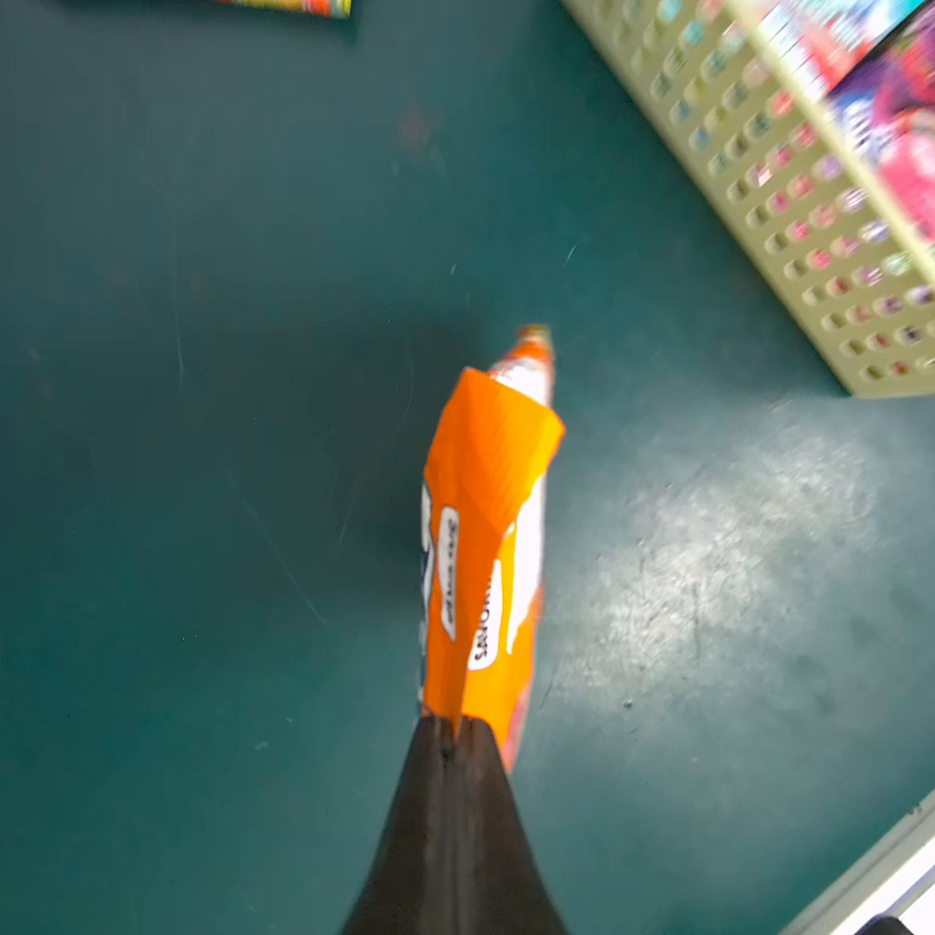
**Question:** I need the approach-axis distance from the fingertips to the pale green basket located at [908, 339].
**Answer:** 16.5 cm

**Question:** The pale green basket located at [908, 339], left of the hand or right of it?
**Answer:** right

